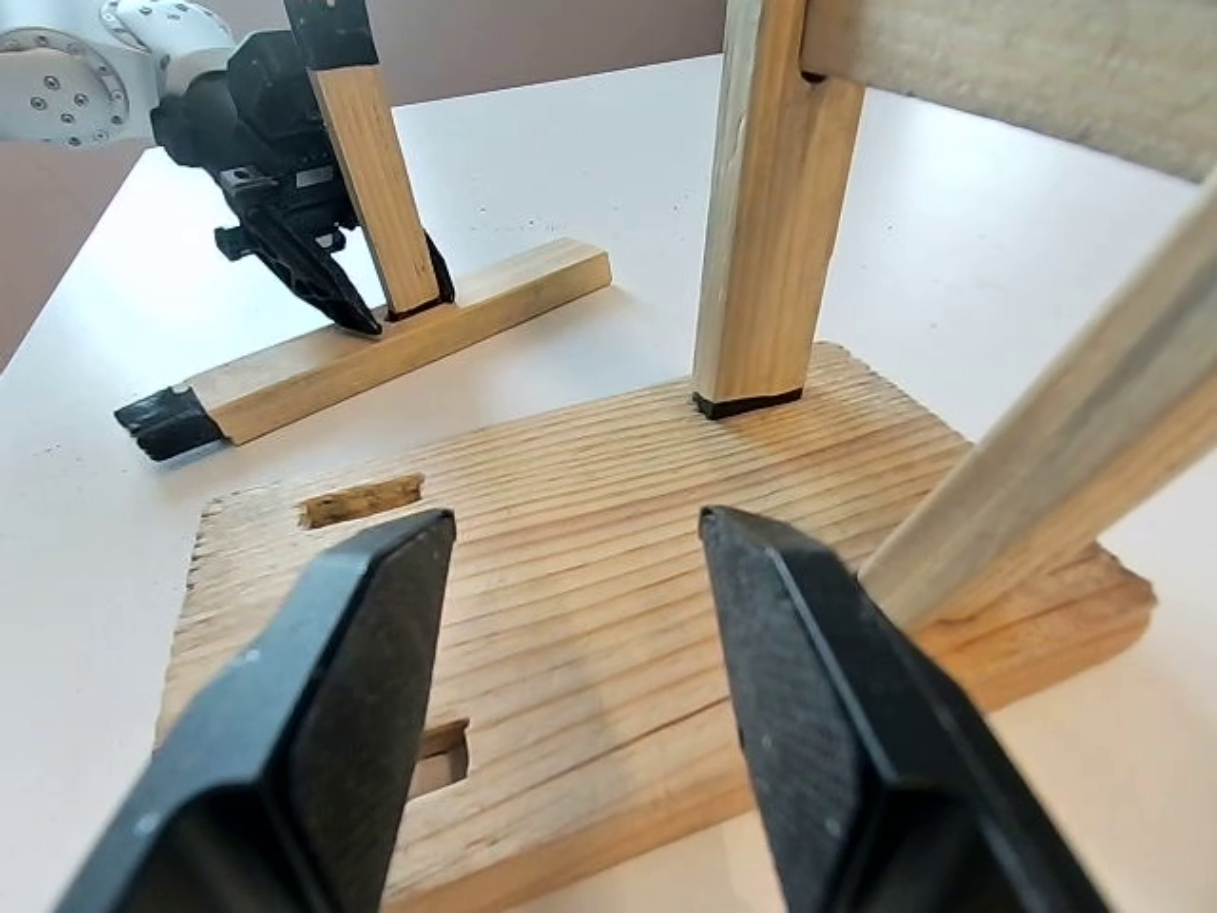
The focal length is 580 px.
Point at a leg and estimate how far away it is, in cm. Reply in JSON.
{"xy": [788, 128], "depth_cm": 14.7}
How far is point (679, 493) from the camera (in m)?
0.165
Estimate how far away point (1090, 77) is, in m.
0.083
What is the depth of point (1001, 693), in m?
0.129
